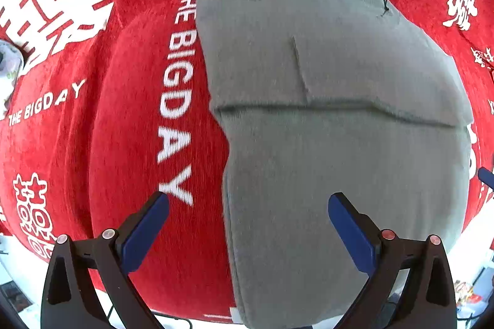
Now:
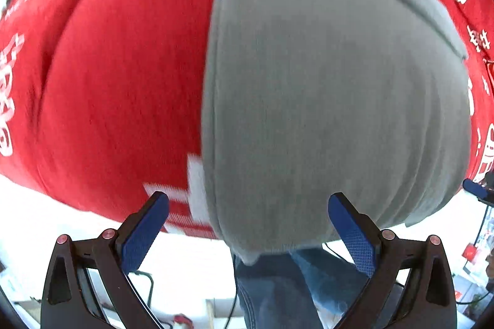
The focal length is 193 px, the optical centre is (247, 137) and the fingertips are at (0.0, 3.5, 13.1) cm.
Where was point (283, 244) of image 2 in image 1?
[304, 319]
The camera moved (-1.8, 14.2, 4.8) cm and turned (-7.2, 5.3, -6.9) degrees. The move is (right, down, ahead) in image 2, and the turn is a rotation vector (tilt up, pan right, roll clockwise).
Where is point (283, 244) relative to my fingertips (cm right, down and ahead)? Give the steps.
In image 1: (304, 319)
Lens distortion: too large to triangulate
Depth by eye ≈ 13.8 cm
Right of the camera ≈ 2.9 cm
Down from the camera ≈ 8.7 cm
From the fingertips = (right, down, depth) − fingertips = (2.9, 8.7, 13.8) − (0.0, 3.5, 13.1) = (2.9, 5.2, 0.7) cm
Between the fingers? no
